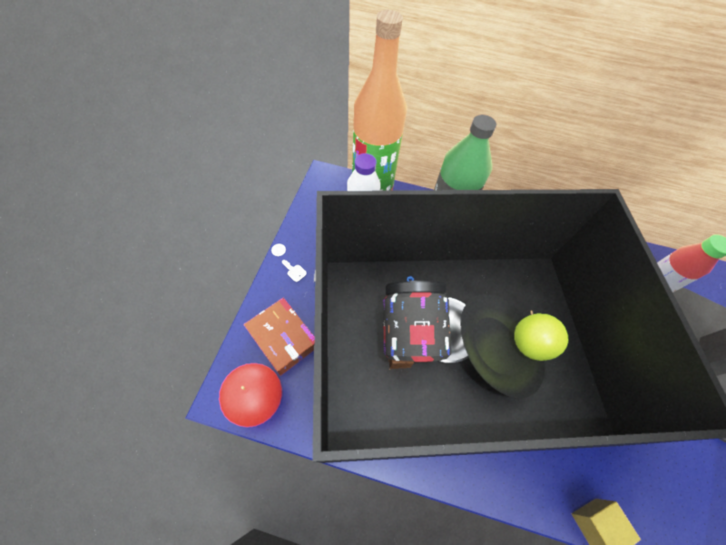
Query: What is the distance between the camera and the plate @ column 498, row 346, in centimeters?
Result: 50.8cm
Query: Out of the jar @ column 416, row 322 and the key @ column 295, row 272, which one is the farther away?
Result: The key
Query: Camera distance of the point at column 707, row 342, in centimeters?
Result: 52.6cm
